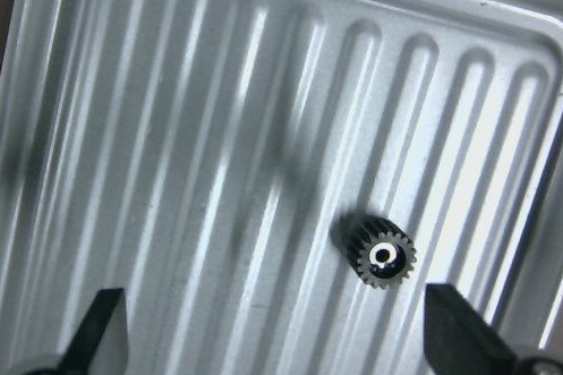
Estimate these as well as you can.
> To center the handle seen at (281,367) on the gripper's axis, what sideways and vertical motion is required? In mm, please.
not found
